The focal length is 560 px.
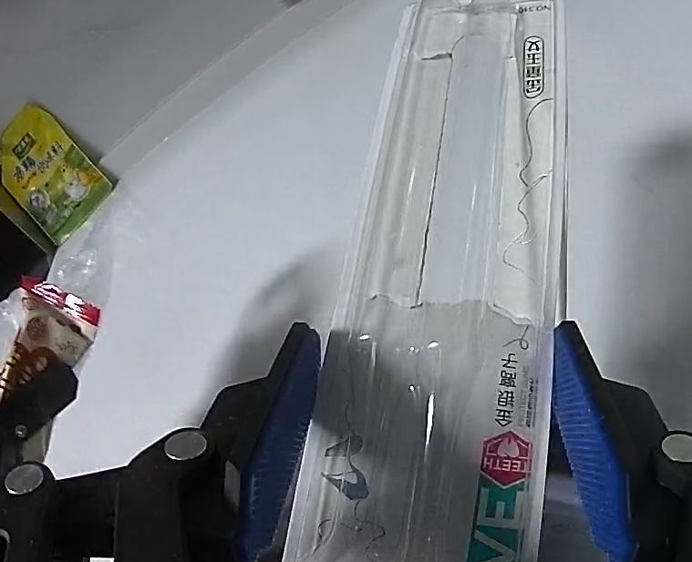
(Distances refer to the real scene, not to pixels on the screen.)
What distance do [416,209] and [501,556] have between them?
88mm

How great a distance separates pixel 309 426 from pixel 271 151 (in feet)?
1.351

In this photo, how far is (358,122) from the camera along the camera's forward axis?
0.439 m

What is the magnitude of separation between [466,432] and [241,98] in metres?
0.605

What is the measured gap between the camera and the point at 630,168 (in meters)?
0.252

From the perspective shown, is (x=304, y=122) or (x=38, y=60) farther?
(x=38, y=60)

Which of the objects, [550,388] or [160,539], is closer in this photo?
[160,539]

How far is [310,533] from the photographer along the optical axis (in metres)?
0.115

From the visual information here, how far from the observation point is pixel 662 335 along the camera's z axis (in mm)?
196

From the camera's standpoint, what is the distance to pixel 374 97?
1.480 feet

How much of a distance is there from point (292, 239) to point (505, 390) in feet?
0.926

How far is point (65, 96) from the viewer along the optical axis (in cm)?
66.7

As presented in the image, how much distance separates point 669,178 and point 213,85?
0.606 m

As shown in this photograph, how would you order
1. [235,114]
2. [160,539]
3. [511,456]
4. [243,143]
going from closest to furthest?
[160,539] → [511,456] → [243,143] → [235,114]

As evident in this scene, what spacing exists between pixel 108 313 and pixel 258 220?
18.8cm

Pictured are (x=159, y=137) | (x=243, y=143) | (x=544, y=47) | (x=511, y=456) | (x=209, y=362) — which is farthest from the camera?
(x=159, y=137)

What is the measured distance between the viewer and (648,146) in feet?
0.827

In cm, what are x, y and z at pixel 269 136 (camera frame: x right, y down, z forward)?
(-7.6, -13.7, 52.4)

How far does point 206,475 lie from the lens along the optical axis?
0.081 metres

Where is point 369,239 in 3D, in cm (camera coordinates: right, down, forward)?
(0.6, -1.1, 14.4)

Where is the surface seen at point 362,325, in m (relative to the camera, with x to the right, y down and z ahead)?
(0.004, 0.011, 0.134)

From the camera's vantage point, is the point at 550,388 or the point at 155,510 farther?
the point at 550,388

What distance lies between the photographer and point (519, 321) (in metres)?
0.126
